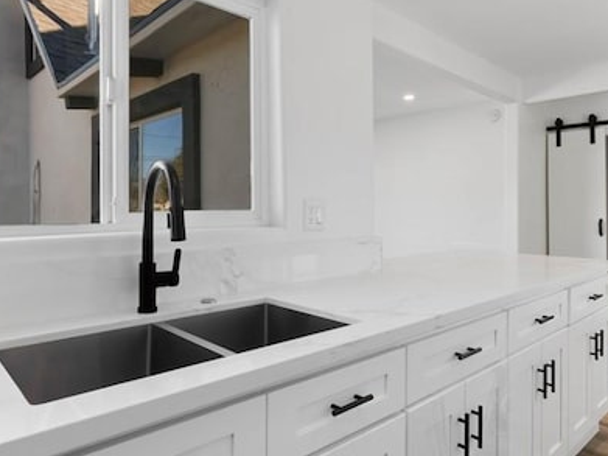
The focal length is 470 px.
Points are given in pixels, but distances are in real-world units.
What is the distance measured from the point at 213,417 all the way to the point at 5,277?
700mm

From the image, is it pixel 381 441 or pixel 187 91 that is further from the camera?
pixel 187 91

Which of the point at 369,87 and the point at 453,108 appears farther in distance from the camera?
the point at 453,108

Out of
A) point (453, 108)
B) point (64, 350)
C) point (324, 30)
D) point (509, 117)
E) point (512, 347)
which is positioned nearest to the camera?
point (64, 350)

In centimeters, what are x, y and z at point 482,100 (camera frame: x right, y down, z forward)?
(183, -132, 492)

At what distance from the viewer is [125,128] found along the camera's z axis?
1.46 metres

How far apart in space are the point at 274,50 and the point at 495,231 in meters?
3.63

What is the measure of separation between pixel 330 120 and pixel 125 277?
107cm

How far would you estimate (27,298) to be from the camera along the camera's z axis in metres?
1.17

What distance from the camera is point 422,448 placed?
127 cm

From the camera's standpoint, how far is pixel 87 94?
1.44 metres

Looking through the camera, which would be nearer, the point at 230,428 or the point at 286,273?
the point at 230,428

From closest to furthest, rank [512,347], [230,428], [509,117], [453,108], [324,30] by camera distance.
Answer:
1. [230,428]
2. [512,347]
3. [324,30]
4. [509,117]
5. [453,108]

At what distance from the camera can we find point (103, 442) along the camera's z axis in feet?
2.28

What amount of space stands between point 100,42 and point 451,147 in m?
4.40

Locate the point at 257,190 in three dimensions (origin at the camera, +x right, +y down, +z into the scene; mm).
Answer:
(-186, -147, 1842)

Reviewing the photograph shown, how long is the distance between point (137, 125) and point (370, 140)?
3.49 ft

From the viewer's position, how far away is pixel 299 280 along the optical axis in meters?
1.80

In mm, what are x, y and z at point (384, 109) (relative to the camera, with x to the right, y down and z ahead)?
(917, -1359, 5435)

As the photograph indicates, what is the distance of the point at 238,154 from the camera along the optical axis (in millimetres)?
1841

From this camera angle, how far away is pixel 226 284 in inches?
62.0

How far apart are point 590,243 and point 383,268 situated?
323 centimetres

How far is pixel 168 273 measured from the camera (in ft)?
4.41
